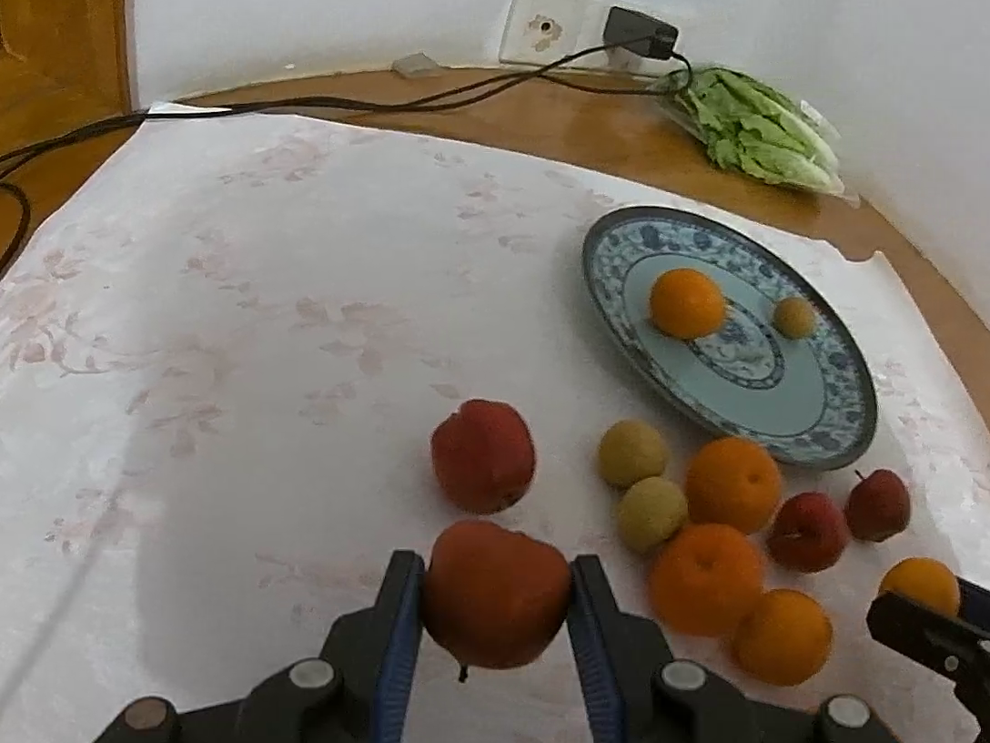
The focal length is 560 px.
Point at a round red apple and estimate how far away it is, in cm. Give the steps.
Pixel: (498, 592)
Endpoints: (424, 578), (561, 624)
Apparent size = √((561 - 424)² + (624 - 578)²) = 145 px
Physical size ≈ 2.9 cm
Depth = focal length · physical size / apparent size = 560 · 2.9 / 145 = 11.2 cm
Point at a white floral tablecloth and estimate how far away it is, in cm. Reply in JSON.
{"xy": [196, 314], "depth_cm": 19.5}
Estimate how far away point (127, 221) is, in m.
0.219
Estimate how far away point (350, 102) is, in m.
0.339
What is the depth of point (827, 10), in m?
0.474
